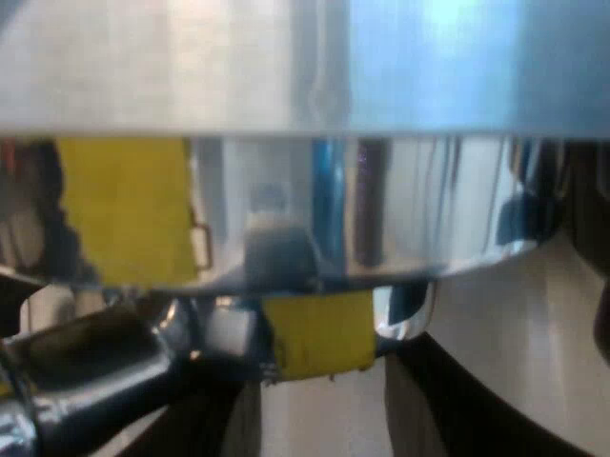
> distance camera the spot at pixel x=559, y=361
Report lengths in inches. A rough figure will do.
About 6 in.
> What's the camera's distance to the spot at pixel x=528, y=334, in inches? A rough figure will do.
About 6 in.
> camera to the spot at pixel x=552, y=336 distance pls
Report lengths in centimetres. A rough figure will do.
About 16 cm.
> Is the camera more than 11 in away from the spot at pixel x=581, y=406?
No.
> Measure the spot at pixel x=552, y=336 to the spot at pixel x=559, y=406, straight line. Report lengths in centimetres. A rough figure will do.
About 2 cm.
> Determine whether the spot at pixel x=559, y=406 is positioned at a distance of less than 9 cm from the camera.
No.
